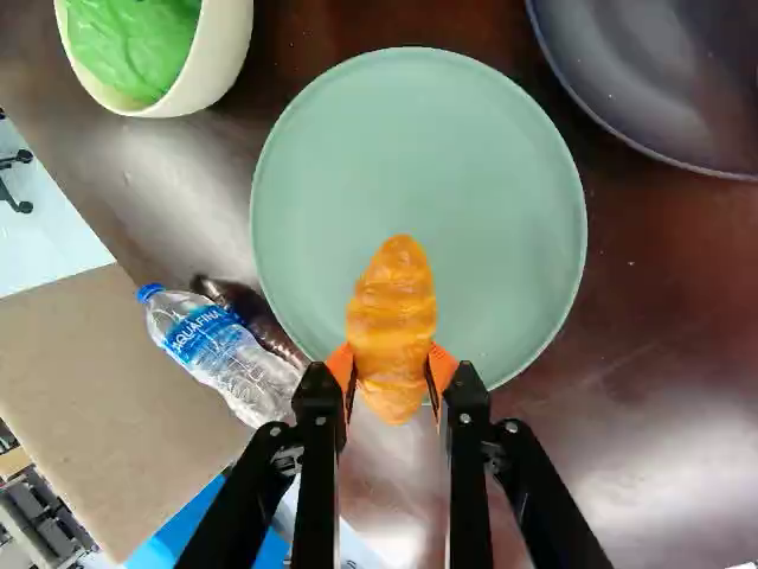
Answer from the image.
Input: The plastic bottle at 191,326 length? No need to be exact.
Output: Approximately 21 centimetres
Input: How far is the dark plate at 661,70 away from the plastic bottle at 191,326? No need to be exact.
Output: Approximately 39 centimetres
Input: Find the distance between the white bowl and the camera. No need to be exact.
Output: Approximately 19 centimetres
